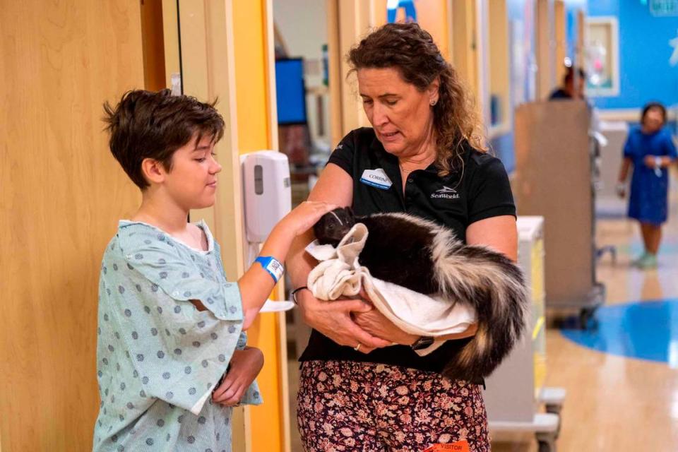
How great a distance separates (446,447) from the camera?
12.5 feet

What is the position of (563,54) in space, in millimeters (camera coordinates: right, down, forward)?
(2799, -2138, 22016)

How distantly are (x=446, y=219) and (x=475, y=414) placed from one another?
1.43ft

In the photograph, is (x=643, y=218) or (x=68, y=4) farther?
(x=643, y=218)

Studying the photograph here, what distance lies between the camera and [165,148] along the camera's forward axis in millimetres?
3609

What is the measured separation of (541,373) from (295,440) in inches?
53.3

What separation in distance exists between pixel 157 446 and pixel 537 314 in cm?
537

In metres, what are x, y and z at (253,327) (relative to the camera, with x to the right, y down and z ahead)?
(-0.26, 0.31, 5.45)

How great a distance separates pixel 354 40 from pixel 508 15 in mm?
13254

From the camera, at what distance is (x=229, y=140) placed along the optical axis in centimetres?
515

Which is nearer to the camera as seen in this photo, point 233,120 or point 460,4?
point 233,120

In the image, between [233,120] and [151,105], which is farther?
[233,120]

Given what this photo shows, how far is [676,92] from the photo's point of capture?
29.6 meters

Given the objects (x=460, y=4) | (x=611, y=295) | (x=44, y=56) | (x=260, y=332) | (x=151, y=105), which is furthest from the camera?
(x=611, y=295)

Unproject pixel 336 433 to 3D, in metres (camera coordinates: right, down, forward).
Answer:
(-0.01, 0.45, 3.81)

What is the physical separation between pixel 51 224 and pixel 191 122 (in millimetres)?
1262

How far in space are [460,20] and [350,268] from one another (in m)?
7.69

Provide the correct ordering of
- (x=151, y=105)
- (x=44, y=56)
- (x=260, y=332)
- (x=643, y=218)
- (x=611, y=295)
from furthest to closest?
1. (x=643, y=218)
2. (x=611, y=295)
3. (x=260, y=332)
4. (x=44, y=56)
5. (x=151, y=105)

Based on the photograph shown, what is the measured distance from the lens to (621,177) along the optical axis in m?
19.1

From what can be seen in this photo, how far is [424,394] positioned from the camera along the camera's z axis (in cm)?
381

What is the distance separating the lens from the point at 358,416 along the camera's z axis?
3.83m

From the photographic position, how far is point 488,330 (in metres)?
3.51

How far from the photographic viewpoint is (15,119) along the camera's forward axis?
466 centimetres
